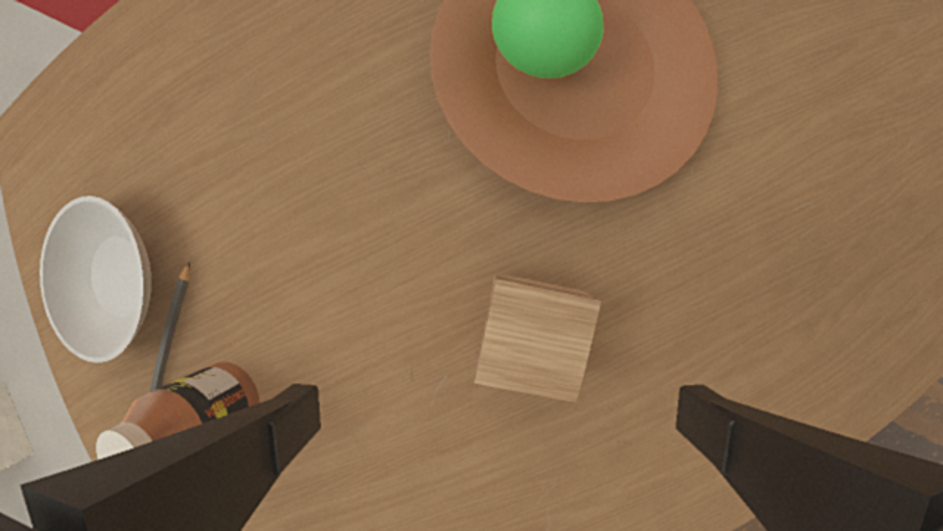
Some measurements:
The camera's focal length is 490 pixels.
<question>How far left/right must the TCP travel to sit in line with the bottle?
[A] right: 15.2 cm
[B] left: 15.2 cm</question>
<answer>B</answer>
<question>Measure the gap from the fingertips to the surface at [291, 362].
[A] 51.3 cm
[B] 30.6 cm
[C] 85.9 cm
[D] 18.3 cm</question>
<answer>D</answer>
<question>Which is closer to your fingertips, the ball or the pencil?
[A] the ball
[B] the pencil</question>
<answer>A</answer>
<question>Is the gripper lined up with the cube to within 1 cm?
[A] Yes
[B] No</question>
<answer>B</answer>
